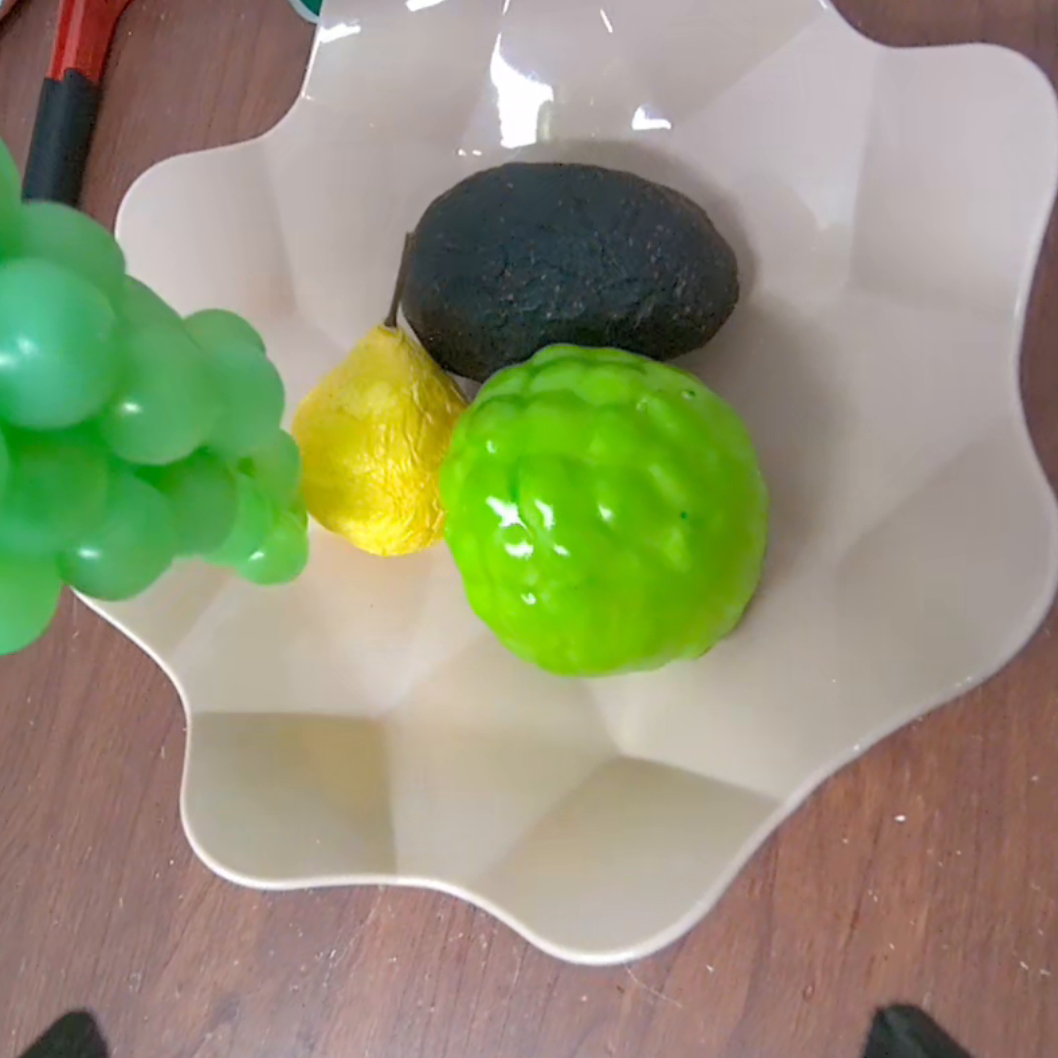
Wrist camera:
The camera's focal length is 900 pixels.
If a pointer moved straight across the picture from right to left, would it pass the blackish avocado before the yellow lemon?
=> yes
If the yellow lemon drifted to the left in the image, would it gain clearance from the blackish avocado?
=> yes
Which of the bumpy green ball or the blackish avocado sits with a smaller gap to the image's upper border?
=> the blackish avocado
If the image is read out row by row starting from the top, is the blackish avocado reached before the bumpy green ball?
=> yes
